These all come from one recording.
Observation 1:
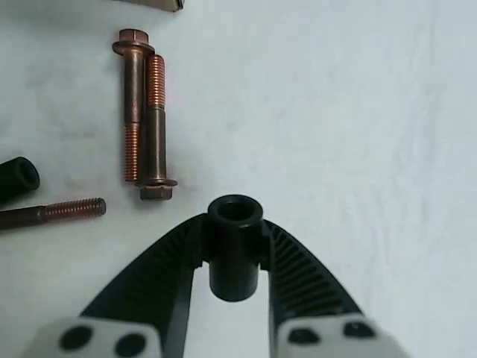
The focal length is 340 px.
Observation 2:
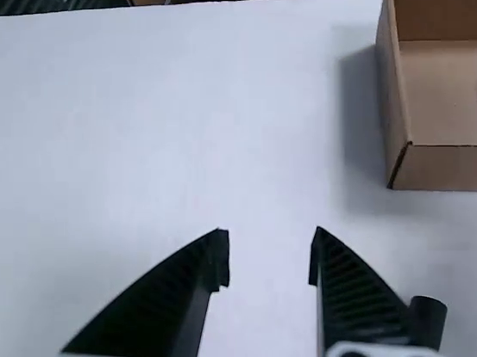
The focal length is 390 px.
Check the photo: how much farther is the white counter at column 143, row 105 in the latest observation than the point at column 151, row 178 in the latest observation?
Along the optical axis, the white counter at column 143, row 105 in the latest observation is offset behind the point at column 151, row 178 in the latest observation by 4.5 cm.
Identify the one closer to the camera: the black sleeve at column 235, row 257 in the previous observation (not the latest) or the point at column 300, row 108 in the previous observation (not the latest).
Checking the black sleeve at column 235, row 257 in the previous observation (not the latest) against the point at column 300, row 108 in the previous observation (not the latest), the one with less depth is the black sleeve at column 235, row 257 in the previous observation (not the latest).
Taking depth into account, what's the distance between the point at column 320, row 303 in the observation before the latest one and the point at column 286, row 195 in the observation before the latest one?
As the crow flies, the point at column 320, row 303 in the observation before the latest one to the point at column 286, row 195 in the observation before the latest one is 9.3 cm.
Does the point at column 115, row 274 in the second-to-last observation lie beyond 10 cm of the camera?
Yep
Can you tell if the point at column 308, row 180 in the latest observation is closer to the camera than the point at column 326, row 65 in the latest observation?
Yep
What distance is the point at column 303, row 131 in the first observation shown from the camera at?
Measured from the camera, the point at column 303, row 131 in the first observation shown is 17.8 cm away.
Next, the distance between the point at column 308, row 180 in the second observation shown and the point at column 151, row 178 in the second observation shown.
The direct distance between the point at column 308, row 180 in the second observation shown and the point at column 151, row 178 in the second observation shown works out to 11.5 cm.
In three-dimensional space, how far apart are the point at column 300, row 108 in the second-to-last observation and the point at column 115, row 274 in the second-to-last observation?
A string stretched from the point at column 300, row 108 in the second-to-last observation to the point at column 115, row 274 in the second-to-last observation would measure 12.9 cm.
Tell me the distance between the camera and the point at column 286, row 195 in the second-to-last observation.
The z-distance from the camera to the point at column 286, row 195 in the second-to-last observation is 17.6 cm.
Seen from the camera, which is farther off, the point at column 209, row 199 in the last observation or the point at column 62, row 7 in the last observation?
Between the point at column 209, row 199 in the last observation and the point at column 62, row 7 in the last observation, the greater distance from the camera belongs to the point at column 62, row 7 in the last observation.
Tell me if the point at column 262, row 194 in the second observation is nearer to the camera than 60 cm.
Yep
